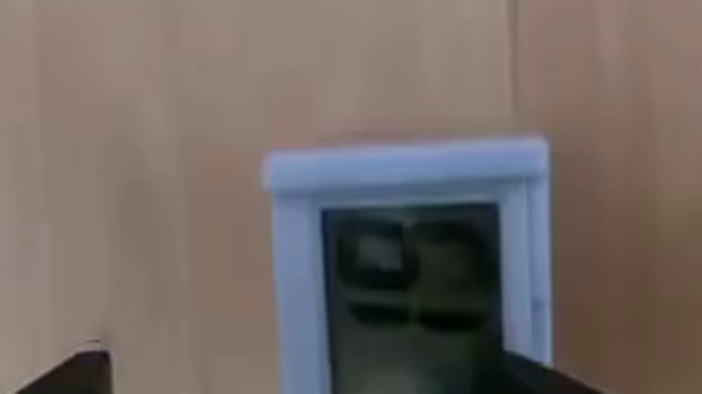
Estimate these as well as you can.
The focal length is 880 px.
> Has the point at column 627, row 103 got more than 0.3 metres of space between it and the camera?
nope
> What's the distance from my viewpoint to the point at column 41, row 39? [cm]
I'd say 13.2 centimetres.
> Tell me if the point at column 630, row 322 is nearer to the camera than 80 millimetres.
nope
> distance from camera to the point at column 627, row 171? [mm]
118 millimetres.
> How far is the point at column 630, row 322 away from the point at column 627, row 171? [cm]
2.0 centimetres or so.
